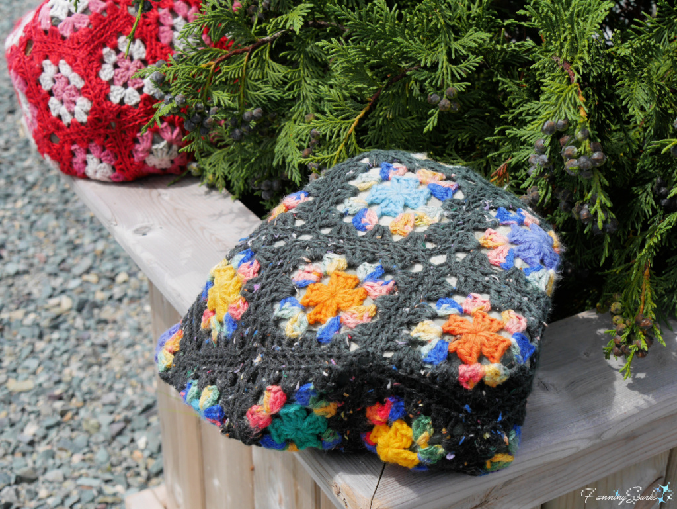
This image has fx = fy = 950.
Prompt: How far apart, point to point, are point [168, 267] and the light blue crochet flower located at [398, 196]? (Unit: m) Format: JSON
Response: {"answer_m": 0.24}

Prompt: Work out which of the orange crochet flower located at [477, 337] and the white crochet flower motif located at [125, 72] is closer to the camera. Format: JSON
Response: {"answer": "orange crochet flower"}

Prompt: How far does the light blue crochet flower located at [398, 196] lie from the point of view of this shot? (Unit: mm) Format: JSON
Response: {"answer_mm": 621}

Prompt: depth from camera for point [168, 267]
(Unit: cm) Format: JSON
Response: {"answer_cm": 77}

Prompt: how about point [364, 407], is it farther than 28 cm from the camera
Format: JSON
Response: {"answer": true}

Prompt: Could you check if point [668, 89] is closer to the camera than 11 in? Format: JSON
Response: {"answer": false}

